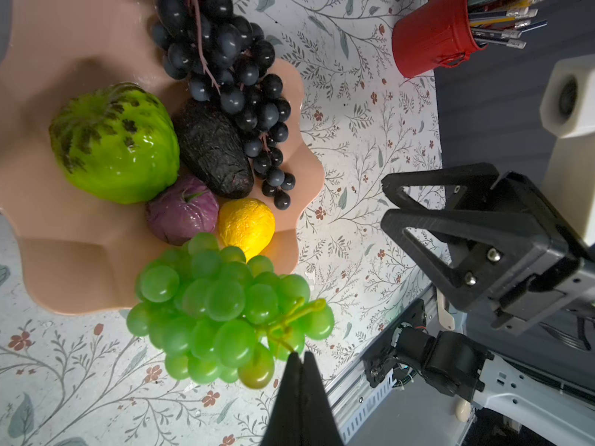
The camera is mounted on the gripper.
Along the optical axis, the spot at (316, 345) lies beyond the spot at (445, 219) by twenty-three centimetres.
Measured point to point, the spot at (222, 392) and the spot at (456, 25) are fifty-five centimetres apart.
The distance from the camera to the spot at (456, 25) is thirty-five centimetres.
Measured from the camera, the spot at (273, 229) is twenty-four centimetres away.
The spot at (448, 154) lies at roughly fifty-nine centimetres from the camera.
